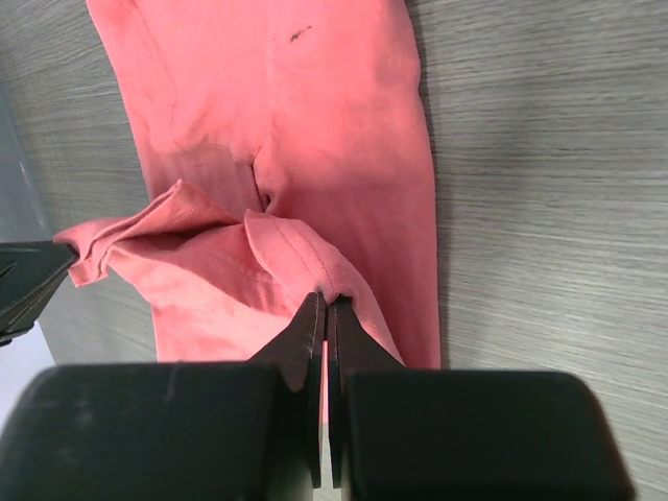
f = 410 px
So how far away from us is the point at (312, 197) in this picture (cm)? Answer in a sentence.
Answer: The depth is 22.3 cm.
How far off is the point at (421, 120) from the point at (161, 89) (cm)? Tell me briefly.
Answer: Roughly 18.2 cm in a straight line.
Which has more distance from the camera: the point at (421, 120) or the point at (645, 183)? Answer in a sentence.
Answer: That would be the point at (421, 120).
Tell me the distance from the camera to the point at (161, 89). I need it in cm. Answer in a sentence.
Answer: Its depth is about 26.8 cm.
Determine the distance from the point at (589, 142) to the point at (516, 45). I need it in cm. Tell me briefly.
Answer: Approximately 4.7 cm.
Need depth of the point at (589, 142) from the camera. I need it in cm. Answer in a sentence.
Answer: The camera is 15.5 cm from the point at (589, 142).
